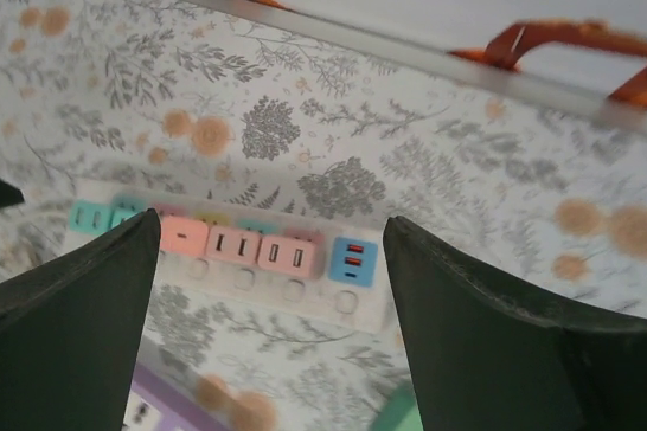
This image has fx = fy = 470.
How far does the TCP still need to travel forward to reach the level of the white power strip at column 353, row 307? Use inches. 2.5
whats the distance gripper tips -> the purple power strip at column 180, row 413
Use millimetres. 294
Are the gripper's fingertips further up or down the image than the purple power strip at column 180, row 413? up
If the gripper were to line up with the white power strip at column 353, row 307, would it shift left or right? right
